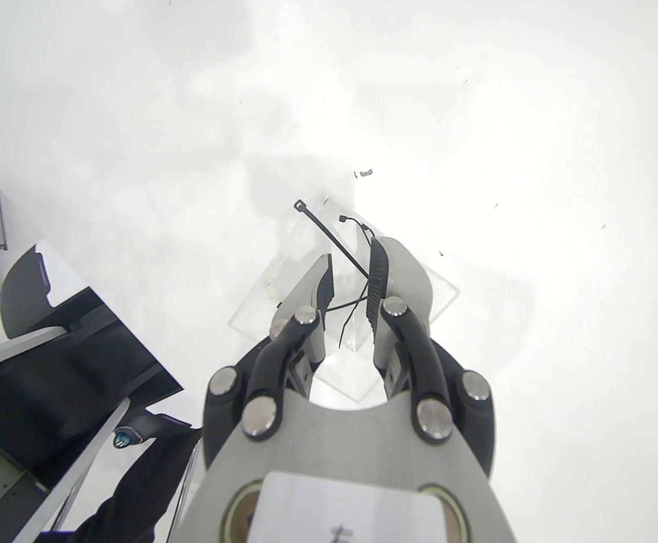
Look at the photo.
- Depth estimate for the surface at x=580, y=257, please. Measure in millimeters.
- 162 millimetres
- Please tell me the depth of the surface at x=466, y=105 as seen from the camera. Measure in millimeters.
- 138 millimetres
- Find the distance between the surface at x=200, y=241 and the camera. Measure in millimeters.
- 159 millimetres
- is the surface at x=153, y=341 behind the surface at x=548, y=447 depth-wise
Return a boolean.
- false
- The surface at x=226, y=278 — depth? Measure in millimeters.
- 166 millimetres
